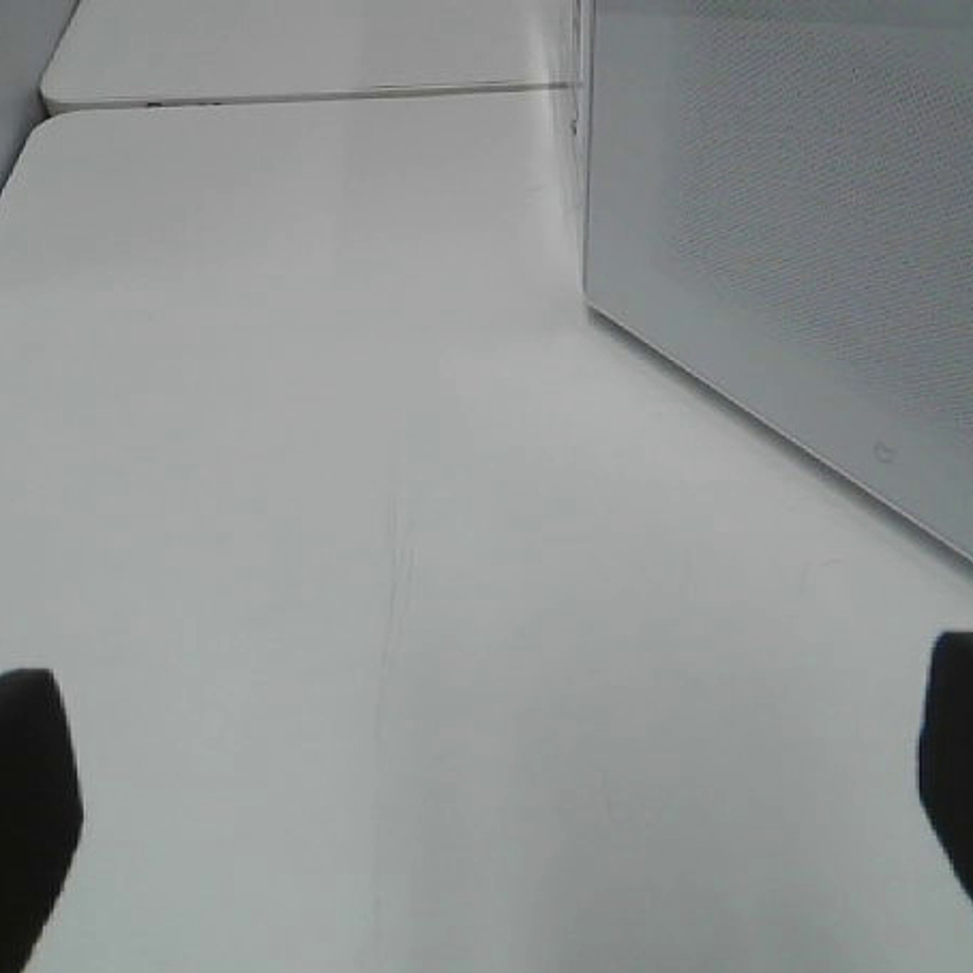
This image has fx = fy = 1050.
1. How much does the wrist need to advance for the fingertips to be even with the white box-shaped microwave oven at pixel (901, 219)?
The white box-shaped microwave oven at pixel (901, 219) is 0.278 m ahead.
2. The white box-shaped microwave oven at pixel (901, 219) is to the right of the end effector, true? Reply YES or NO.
YES
